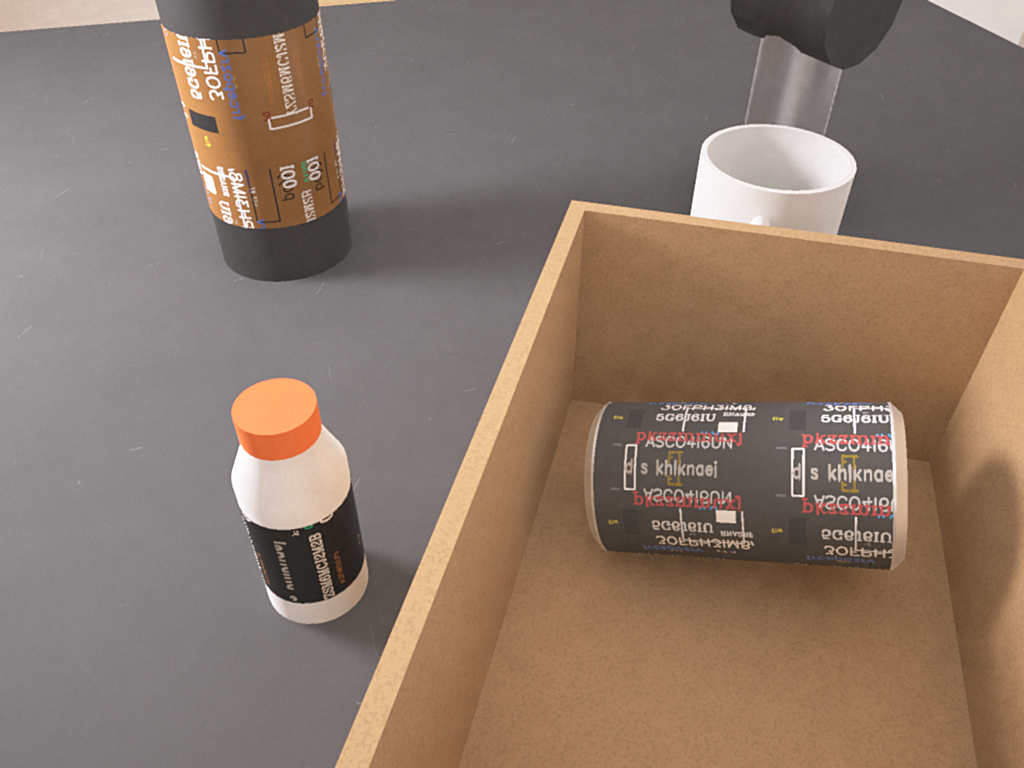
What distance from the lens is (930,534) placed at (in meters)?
0.389

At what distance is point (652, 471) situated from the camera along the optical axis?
33.3 centimetres

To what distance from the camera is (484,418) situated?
27.8 cm

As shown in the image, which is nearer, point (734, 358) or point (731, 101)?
point (734, 358)

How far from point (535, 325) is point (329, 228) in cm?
27.2

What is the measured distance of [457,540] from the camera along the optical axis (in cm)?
24.1

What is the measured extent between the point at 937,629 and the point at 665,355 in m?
0.171

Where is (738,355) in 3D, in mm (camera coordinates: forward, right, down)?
(410, 111, -14)

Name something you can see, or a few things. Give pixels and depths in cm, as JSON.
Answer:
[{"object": "can", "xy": [750, 481], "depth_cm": 31.9}]

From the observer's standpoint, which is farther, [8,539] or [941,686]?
[8,539]

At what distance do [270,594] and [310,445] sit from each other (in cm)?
9.0

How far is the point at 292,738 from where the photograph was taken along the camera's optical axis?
1.045ft

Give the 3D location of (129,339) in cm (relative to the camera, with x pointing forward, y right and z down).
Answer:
(50.1, -23.0, -2.7)

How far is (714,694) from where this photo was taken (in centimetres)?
32.9

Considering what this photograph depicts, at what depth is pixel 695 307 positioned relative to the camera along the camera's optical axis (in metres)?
0.399

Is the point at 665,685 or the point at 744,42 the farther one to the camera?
the point at 744,42

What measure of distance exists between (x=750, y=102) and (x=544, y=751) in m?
0.457

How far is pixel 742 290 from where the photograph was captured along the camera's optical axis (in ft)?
1.267
